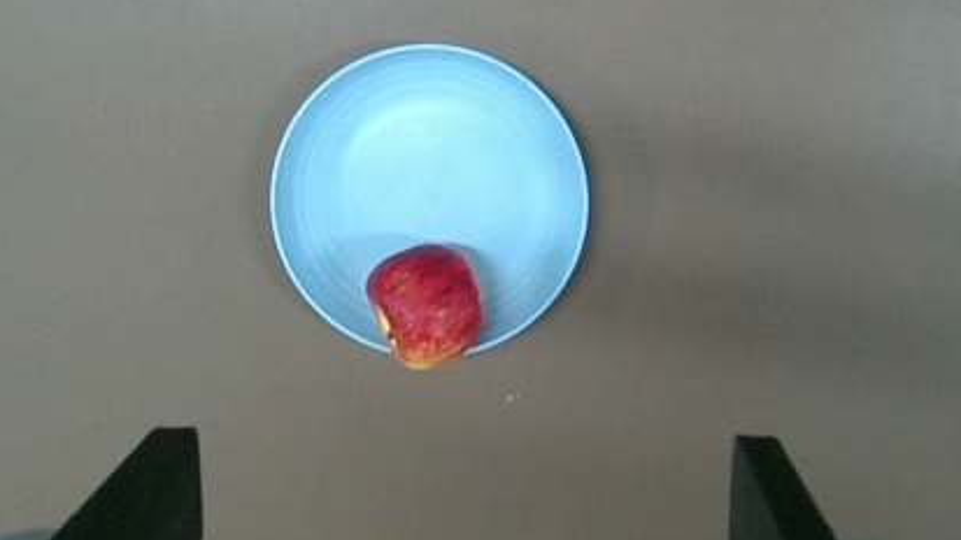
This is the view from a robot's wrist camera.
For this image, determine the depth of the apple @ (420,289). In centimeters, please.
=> 52.8
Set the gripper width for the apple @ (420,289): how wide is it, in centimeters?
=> 6.0
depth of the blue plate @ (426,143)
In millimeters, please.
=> 582
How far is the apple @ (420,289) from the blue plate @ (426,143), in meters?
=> 0.102
